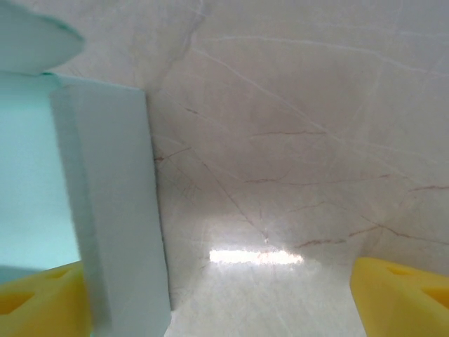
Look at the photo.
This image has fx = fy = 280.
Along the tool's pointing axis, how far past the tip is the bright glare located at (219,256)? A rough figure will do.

Roughly 2cm

